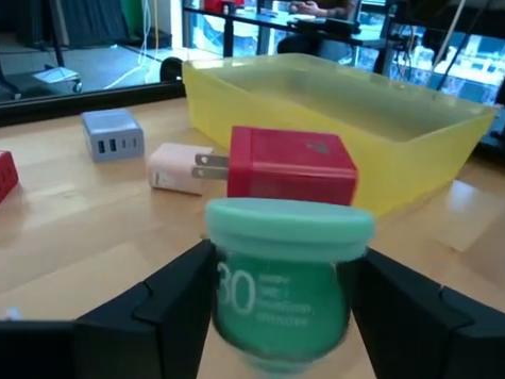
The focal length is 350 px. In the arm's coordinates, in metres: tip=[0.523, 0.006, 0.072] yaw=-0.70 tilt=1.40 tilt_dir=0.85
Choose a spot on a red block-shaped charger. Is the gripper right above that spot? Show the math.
Red block-shaped charger: at (292, 165)
Spot straight below the gripper: below the image
Gap right in the image ≈ 0.008 m
Gap up in the image ≈ 0.050 m
Image right, in the arm's axes = (cos(yaw), sin(yaw)) = (cos(-0.70), sin(-0.70)) = (0.765, -0.644)
Image up, in the arm's axes = (-sin(yaw), cos(yaw)) = (0.644, 0.765)
Move = gap right × image right + gap up × image up = 0.008 × (0.765, -0.644) + 0.050 × (0.644, 0.765) = (0.038, 0.033) m
Goal = tip + move = (0.523, 0.006) + (0.038, 0.033) = (0.561, 0.039) m
Distance to move = √(0.038² + 0.033²) = 0.050 m
Lined up (within 0.02 m)? 0.050 ≥ 0.02, so no
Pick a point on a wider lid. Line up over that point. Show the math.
Wider lid: at (289, 230)
Spot straight below the gripper: below the image
Gap right in the image ≈ -0.004 m
Gap up in the image ≈ -0.024 m, after correcting for the viewing angle (in raw pixels, the point is above the landing spot)
Image right, in the arm's axes = (cos(yaw), sin(yaw)) = (cos(-0.70), sin(-0.70)) = (0.765, -0.644)
Image up, in the arm's axes = (-sin(yaw), cos(yaw)) = (0.644, 0.765)
Move = gap right × image right + gap up × image up = -0.004 × (0.765, -0.644) + (-0.024) × (0.644, 0.765) = (-0.019, -0.016) m
Goal = tip + move = (0.523, 0.006) + (-0.019, -0.016) = (0.504, -0.010) m
Distance to move = √((-0.019)² + (-0.016)²) = 0.025 m
Lined up to begin with (within 0.02 m)? 0.025 ≥ 0.02, so no
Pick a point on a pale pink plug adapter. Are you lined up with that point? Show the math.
Pale pink plug adapter: at (183, 168)
Spot straight below the gripper: below the image
Gap right in the image ≈ -0.053 m
Gap up in the image ≈ 0.147 m
Image right, in the arm's axes = (cos(yaw), sin(yaw)) = (cos(-0.70), sin(-0.70)) = (0.765, -0.644)
Image up, in the arm's axes = (-sin(yaw), cos(yaw)) = (0.644, 0.765)
Move = gap right × image right + gap up × image up = -0.053 × (0.765, -0.644) + 0.147 × (0.644, 0.765) = (0.054, 0.147) m
Goal = tip + move = (0.523, 0.006) + (0.054, 0.147) = (0.577, 0.153) m
Distance to move = √(0.054² + 0.147²) = 0.157 m
Lined up (within 0.02 m)? 0.157 ≥ 0.02, so no
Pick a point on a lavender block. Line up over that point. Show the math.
Lavender block: at (113, 134)
Spot straight below the gripper: below the image
Gap right in the image ≈ -0.123 m
Gap up in the image ≈ 0.199 m
Image right, in the arm's axes = (cos(yaw), sin(yaw)) = (cos(-0.70), sin(-0.70)) = (0.765, -0.644)
Image up, in the arm's axes = (-sin(yaw), cos(yaw)) = (0.644, 0.765)
Move = gap right × image right + gap up × image up = -0.123 × (0.765, -0.644) + 0.199 × (0.644, 0.765) = (0.034, 0.231) m
Goal = tip + move = (0.523, 0.006) + (0.034, 0.231) = (0.557, 0.237) m
Distance to move = √(0.034² + 0.231²) = 0.233 m
Lined up to begin with (within 0.02 m)? 0.233 ≥ 0.02, so no
